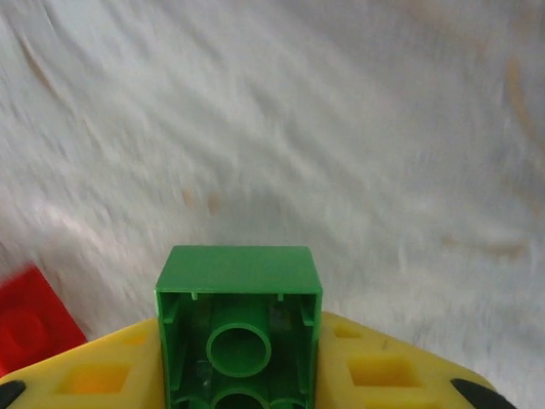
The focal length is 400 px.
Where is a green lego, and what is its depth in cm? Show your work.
Position in the image: (239, 308)
Edge pixels: (161, 338), (318, 338)
Span in the image = 318 − 161 = 157 px
Real span ≈ 3.0 cm
Depth = focal length × real span / span in the image = 400 × 3.0 / 157 = 7.6 cm
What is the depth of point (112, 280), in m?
0.125
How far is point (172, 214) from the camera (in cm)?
11.9
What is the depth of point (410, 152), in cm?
10.9
